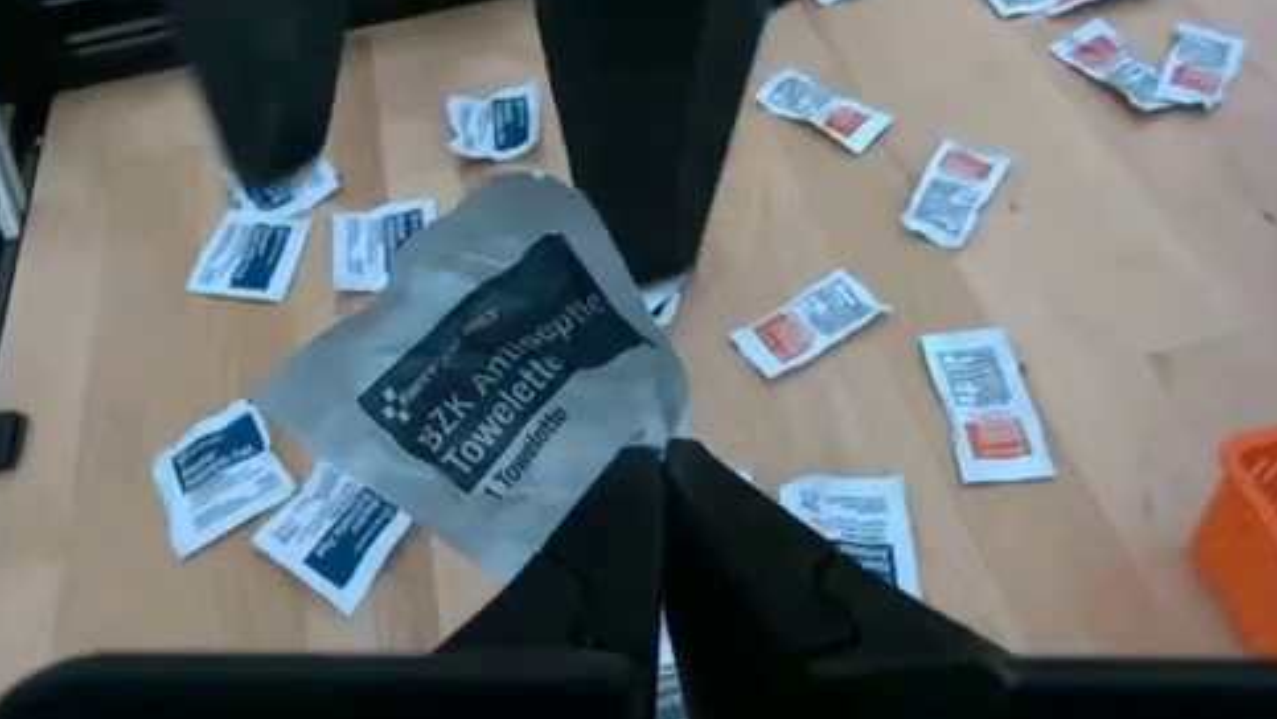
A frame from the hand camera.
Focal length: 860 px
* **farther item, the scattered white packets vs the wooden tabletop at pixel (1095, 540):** The scattered white packets.
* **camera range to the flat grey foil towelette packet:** 10.9 cm.
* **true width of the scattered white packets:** 4.7 cm.
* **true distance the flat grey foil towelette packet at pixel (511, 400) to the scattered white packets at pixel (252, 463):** 25.8 cm.
